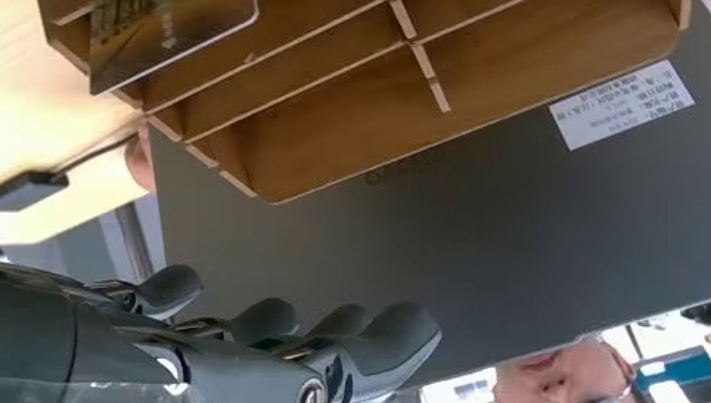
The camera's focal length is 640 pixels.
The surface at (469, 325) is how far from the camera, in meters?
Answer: 0.364
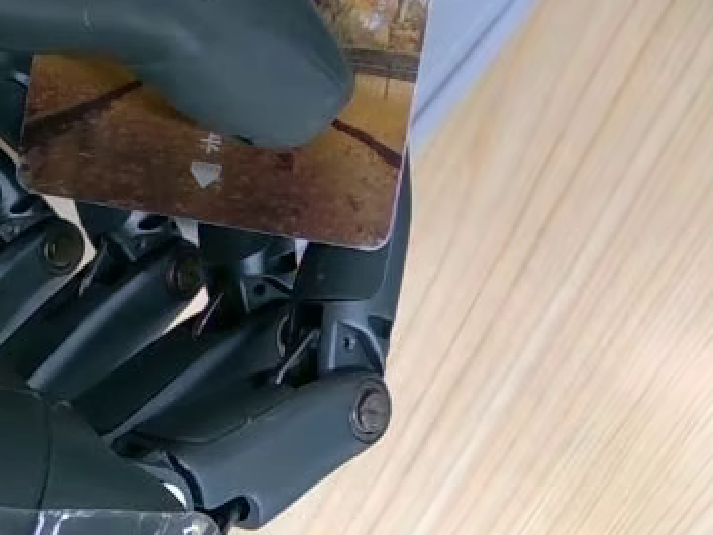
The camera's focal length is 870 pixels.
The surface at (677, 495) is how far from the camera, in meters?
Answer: 0.305
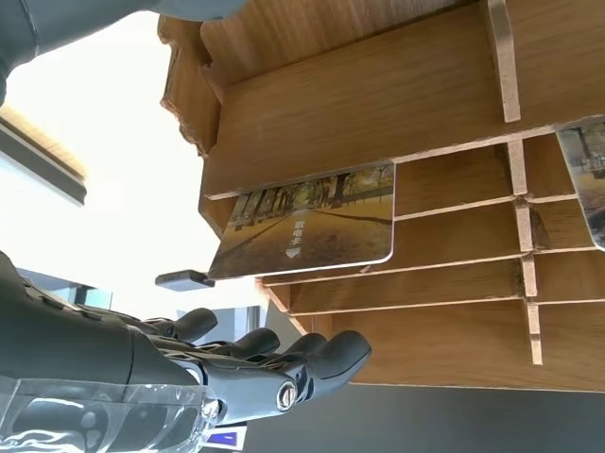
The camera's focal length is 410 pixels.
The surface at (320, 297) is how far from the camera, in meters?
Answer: 0.203
